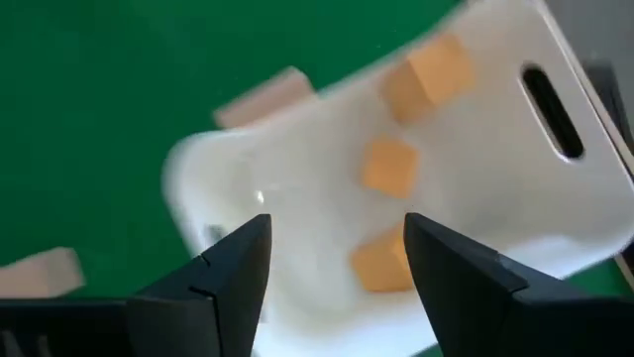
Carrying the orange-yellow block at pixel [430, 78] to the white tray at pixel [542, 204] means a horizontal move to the right in the frame.
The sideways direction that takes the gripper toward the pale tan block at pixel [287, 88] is left.
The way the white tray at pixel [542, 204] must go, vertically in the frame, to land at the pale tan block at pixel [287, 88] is up.
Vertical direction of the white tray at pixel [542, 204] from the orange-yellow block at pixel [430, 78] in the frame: down
